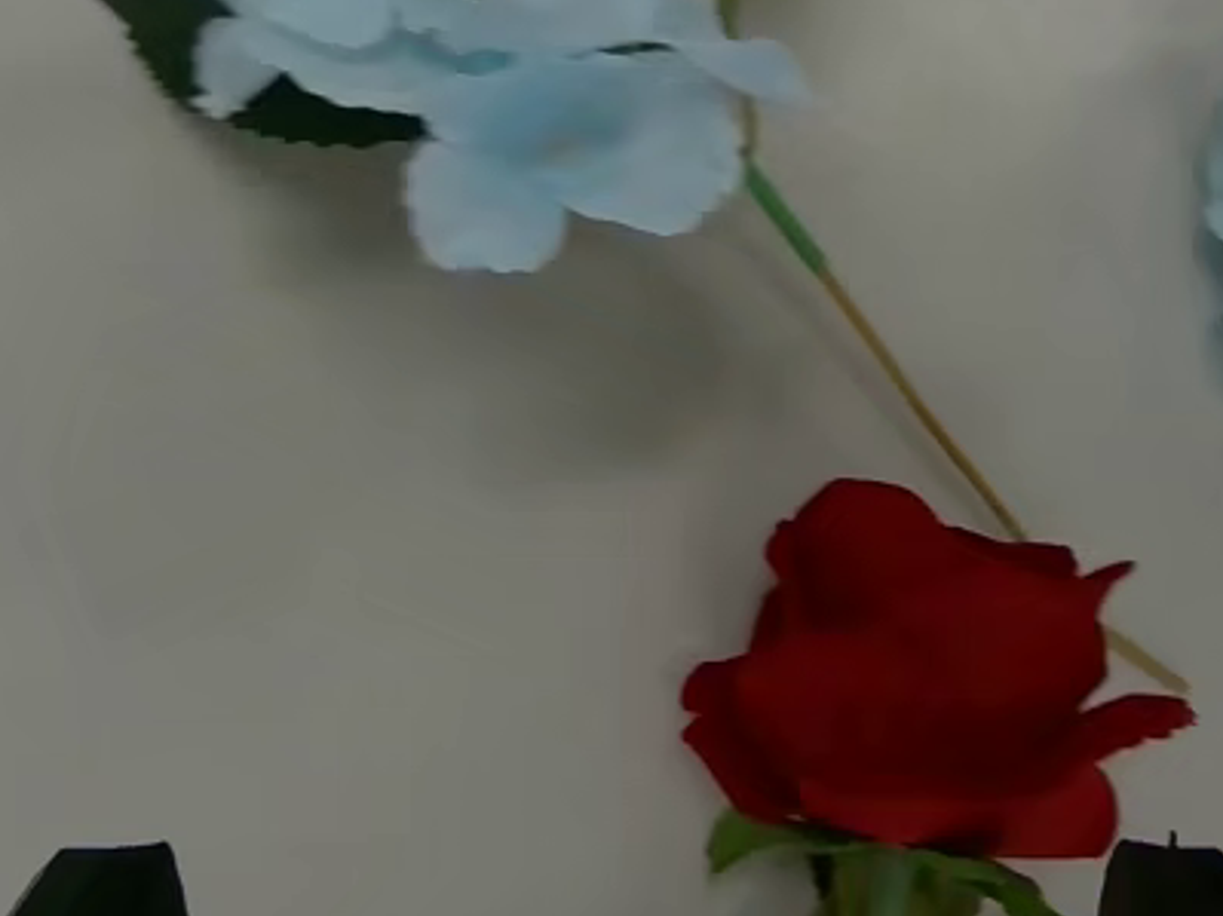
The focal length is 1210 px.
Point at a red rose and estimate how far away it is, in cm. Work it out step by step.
Location: (881, 663)
Opposite edges: (892, 841), (993, 542)
Size in pixels = √((993 − 892)² + (841 − 542)²) = 316 px
Physical size ≈ 5.5 cm
Depth = focal length × physical size / size in pixels = 1210 × 5.5 / 316 = 21.1 cm
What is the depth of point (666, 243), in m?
0.276
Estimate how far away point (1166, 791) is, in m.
0.288
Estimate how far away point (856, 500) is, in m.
0.228
